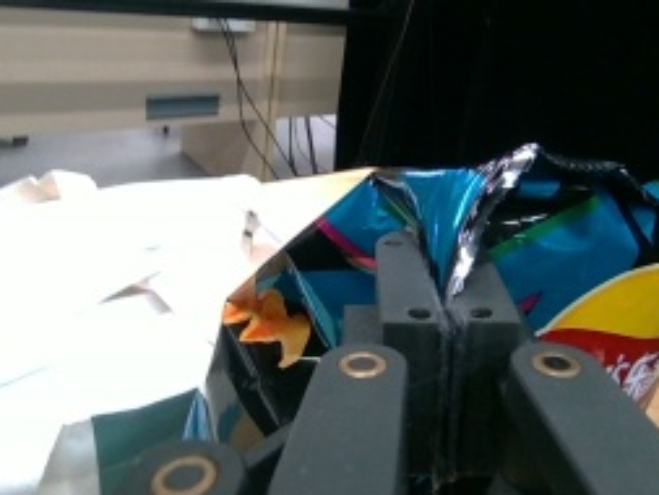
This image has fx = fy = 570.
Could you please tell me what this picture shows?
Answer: A dark grey gripper is closed on a shiny, colourful snack bag, with a bright white surface to the left and cables hanging in the background.
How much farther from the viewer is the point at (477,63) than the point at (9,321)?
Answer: 115.2 centimeters.
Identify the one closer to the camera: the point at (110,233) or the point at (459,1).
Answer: The point at (110,233).
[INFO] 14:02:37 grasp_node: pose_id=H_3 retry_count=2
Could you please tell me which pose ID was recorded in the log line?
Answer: H_3
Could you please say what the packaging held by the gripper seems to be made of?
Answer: Shiny foil or plastic film
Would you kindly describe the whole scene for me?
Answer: In the foreground, dark grey gripper jaws pinch a crinkled, shiny package in blue and black with some yellow and red. To the left is a very bright, white area that looks overexposed. Behind it are a beige panel, some hanging dark cables and a large black area.
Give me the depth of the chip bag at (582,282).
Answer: 12.4 centimeters.
